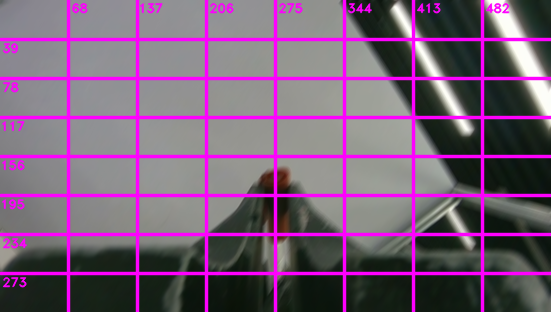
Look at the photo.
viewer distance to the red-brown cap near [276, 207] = 14 centimeters
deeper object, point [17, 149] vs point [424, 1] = point [424, 1]
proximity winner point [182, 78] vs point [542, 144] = point [182, 78]
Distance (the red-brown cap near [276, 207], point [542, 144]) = 235 centimeters
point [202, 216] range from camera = 77 centimeters
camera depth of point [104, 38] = 70 centimeters
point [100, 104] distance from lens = 72 centimeters
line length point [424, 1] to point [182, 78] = 198 centimeters
